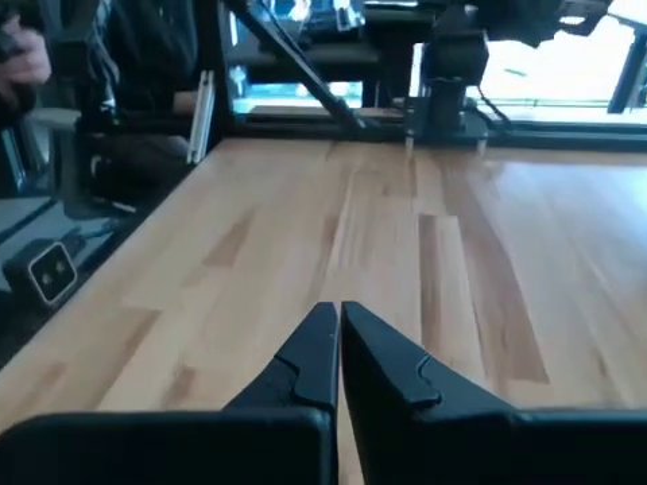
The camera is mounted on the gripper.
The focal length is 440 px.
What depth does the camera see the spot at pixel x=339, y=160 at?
around 645 millimeters
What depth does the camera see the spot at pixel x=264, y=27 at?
around 631 millimeters
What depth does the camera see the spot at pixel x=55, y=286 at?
around 371 millimeters
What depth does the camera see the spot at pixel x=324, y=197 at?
around 554 millimeters
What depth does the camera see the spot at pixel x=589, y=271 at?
around 422 millimeters
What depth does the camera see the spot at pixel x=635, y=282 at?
around 408 millimeters
